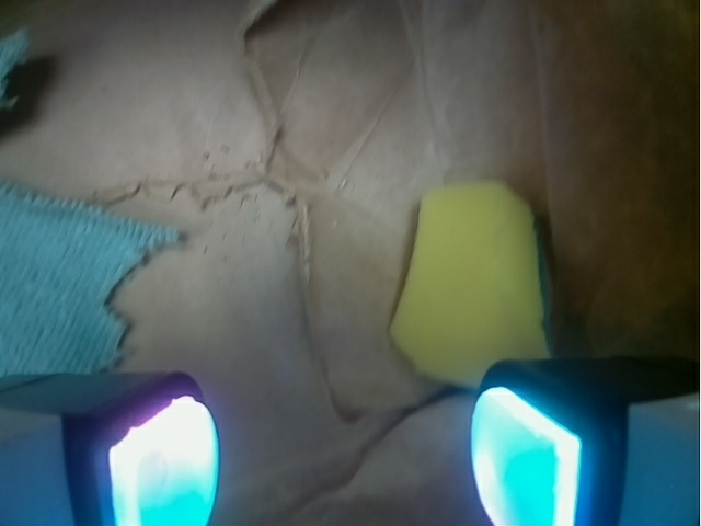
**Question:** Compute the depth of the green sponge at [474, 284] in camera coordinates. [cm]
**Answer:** 9.8 cm

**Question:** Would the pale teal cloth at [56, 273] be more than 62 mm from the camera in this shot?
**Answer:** Yes

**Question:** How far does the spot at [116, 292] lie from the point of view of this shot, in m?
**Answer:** 0.104 m

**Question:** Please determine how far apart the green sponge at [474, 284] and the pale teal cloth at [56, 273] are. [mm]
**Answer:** 116 mm

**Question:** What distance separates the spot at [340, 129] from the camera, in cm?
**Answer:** 11.2 cm

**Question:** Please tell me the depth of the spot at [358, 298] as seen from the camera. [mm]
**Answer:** 116 mm

